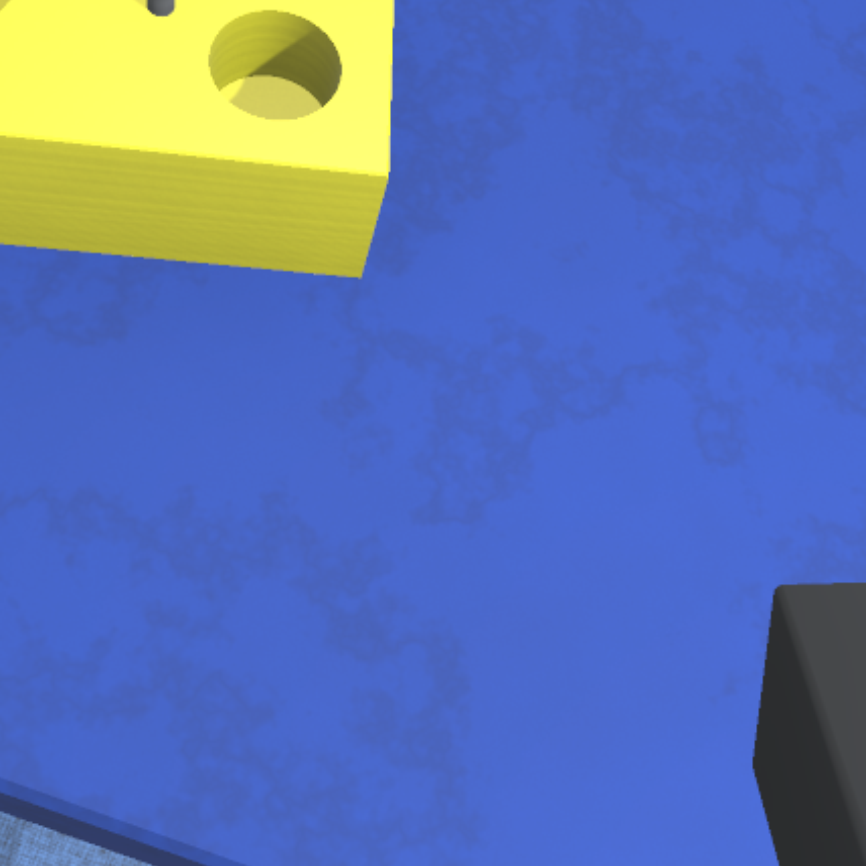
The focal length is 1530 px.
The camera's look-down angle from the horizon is 65 degrees.
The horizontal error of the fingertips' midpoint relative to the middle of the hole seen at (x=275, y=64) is 15 cm.
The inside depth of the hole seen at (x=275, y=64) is 2 cm.
